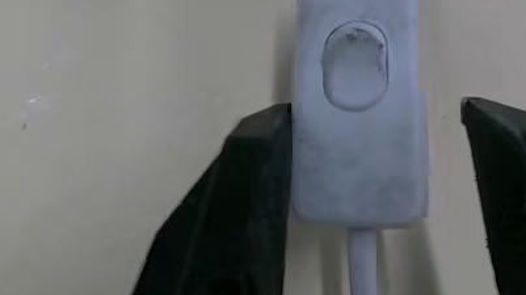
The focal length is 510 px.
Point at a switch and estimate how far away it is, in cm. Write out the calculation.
Pixel: (358, 104)
Opposite edges: (354, 22), (354, 110)
Size in the image = 110 - 22 = 88 px
Real size ≈ 1.7 cm
Depth = focal length · real size / size in the image = 510 · 1.7 / 88 = 9.9 cm
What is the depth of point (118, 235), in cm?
10.0
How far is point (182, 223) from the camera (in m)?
0.07
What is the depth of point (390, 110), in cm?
9.3
